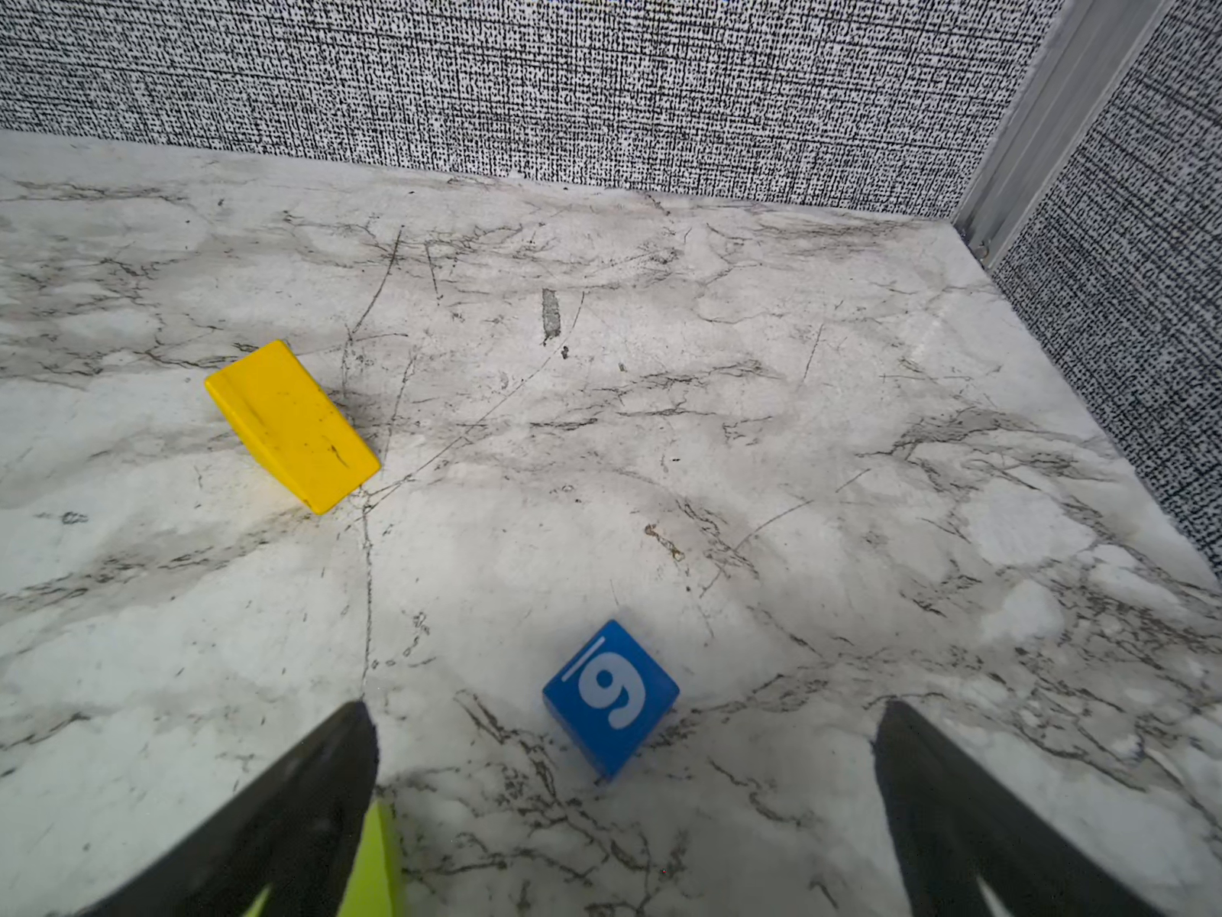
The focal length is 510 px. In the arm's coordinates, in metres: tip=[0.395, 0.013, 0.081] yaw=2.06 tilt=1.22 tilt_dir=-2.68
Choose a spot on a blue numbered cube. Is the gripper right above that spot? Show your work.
Blue numbered cube: pixel (611, 692)
Spot straight below the gripper: (602, 810)
Offset right in the picture ≈ 0.002 m
Offset up in the picture ≈ 0.024 m
Picture right, in the arm's axes = (cos(yaw), sin(yaw)) = (cos(2.06), sin(2.06)) = (-0.470, 0.883)
Picture up, in the arm's axes = (-sin(yaw), cos(yaw)) = (-0.883, -0.470)
Move = offset right × picture right + offset up × picture up = 0.002 × (-0.470, 0.883) + 0.024 × (-0.883, -0.470) = (-0.022, -0.010) m
Target = tip + move = (0.395, 0.013) + (-0.022, -0.010) = (0.373, 0.003) m
Length of the move = √((-0.022)² + (-0.010)²) = 0.024 m
Lined up (within 0.02 m)? 0.024 ≥ 0.02, so no
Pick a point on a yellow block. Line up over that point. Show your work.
Yellow block: pixel (285, 418)
Spot straight below the gripper: (602, 810)
Offset right in the picture ≈ -0.121 m
Offset up in the picture ≈ 0.109 m
Picture right, in the arm's axes = (cos(yaw), sin(yaw)) = (cos(2.06), sin(2.06)) = (-0.470, 0.883)
Picture up, in the arm's axes = (-sin(yaw), cos(yaw)) = (-0.883, -0.470)
Move = offset right × picture right + offset up × picture up = -0.121 × (-0.470, 0.883) + 0.109 × (-0.883, -0.470) = (-0.039, -0.158) m
Target = tip + move = (0.395, 0.013) + (-0.039, -0.158) = (0.356, -0.145) m
Length of the move = √((-0.039)² + (-0.158)²) = 0.163 m
Lined up to begin with (within 0.02 m)? 0.163 ≥ 0.02, so no
